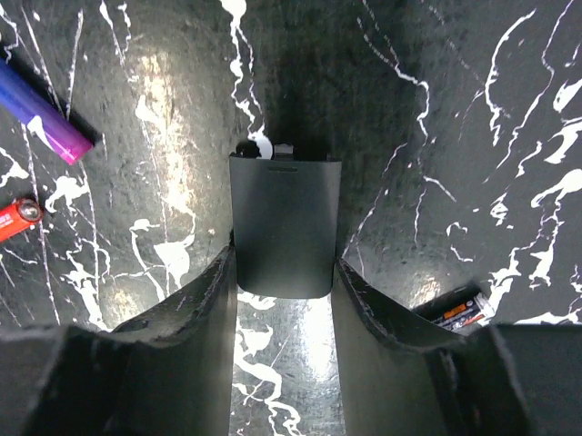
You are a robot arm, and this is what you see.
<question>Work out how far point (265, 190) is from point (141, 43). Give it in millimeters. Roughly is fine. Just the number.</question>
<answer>59</answer>
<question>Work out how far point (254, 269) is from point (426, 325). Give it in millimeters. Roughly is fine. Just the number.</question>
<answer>73</answer>
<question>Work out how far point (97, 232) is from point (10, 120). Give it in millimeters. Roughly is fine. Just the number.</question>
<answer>49</answer>
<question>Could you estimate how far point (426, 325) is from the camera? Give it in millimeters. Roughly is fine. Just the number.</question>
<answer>77</answer>
